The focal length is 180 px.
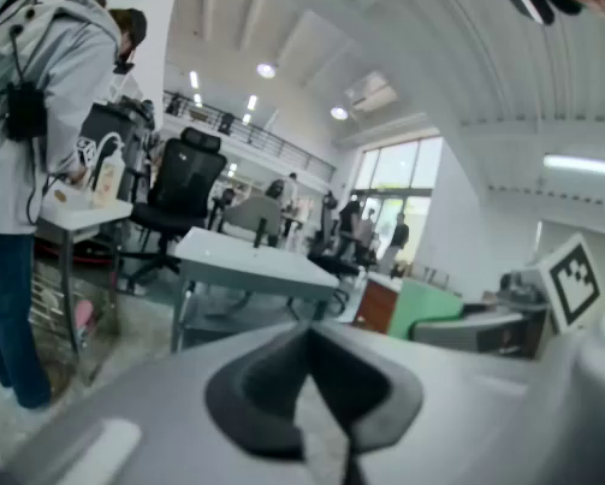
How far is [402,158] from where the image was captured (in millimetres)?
4913

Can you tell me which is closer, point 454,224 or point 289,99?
point 454,224

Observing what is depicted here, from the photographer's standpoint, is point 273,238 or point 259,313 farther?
point 273,238

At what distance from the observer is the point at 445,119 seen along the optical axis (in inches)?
58.54

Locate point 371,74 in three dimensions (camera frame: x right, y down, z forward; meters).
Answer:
(1.852, -4.546, 3.588)

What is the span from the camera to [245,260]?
726mm

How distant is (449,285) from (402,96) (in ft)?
16.860

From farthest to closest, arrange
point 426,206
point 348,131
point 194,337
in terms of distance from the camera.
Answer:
1. point 348,131
2. point 426,206
3. point 194,337

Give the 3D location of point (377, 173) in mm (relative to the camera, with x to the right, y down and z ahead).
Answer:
(2584, -2364, 5743)

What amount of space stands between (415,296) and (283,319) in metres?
1.000

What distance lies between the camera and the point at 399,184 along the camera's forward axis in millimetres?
4863

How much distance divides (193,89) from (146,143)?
5.500 m

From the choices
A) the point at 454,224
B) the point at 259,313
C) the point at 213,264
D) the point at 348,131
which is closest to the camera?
the point at 213,264

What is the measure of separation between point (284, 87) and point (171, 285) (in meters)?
6.995

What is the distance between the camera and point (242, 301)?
0.889 meters

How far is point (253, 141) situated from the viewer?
5.534m

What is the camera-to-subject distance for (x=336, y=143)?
22.473 ft

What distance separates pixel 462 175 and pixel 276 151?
561.4 cm

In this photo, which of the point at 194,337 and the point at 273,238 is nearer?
the point at 194,337

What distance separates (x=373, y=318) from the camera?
143.8 cm

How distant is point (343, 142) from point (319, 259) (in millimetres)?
6530

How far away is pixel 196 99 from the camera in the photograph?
431.8 cm

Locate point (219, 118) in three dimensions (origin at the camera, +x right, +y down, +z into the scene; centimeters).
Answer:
(-273.0, -401.4, 487.8)
